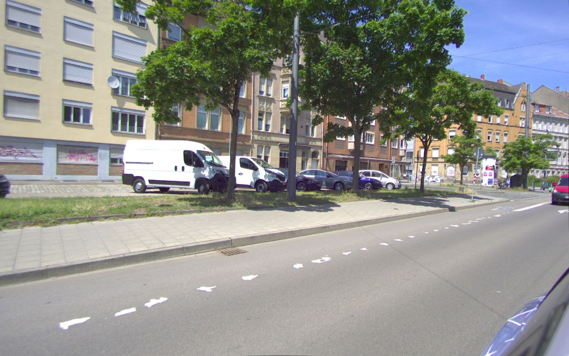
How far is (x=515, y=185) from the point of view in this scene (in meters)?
33.1

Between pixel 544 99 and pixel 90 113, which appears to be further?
pixel 544 99

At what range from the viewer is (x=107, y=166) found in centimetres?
2224

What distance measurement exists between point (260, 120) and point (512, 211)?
26.8m

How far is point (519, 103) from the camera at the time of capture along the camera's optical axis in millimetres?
60342

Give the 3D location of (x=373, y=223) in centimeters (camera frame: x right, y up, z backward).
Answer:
(289, -146, -912)

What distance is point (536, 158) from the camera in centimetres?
3068

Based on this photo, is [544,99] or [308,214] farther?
[544,99]

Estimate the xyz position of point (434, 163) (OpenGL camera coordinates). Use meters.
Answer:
(31.52, 2.21, -60.49)

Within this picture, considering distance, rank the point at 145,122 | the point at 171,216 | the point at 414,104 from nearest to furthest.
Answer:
1. the point at 171,216
2. the point at 414,104
3. the point at 145,122

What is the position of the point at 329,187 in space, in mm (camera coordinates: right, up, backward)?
(3247, -822, -19738)

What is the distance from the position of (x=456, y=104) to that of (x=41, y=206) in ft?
66.5

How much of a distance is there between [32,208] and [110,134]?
1687 cm

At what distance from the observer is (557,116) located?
64277 mm

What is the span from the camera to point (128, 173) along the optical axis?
1408 centimetres

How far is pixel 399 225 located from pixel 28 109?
917 inches

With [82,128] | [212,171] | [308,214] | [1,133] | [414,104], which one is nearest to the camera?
[308,214]

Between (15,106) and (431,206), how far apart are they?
24.9m

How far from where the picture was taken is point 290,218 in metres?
8.38

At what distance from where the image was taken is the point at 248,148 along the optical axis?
1197 inches

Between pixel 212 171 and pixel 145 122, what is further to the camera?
pixel 145 122

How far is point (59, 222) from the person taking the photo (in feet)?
21.4

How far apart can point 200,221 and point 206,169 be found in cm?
601
